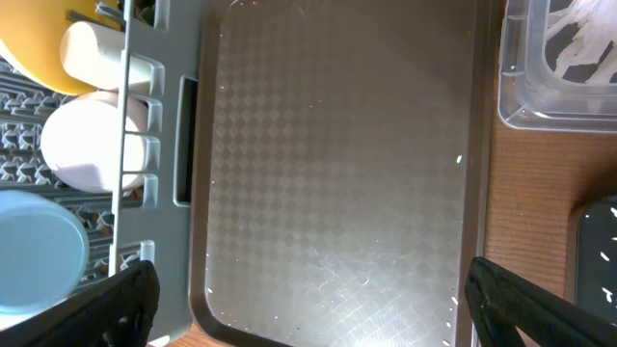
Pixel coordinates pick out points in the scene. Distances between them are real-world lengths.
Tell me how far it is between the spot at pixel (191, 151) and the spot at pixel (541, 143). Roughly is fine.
0.34m
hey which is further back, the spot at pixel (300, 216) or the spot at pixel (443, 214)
the spot at pixel (300, 216)
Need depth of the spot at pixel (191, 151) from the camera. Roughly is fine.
0.37m
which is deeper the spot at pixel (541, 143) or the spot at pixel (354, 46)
the spot at pixel (354, 46)
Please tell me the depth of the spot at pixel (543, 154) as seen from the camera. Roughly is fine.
0.24m
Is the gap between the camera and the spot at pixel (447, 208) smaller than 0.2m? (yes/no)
no
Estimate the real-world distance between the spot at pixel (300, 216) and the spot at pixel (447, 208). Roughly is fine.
0.14m
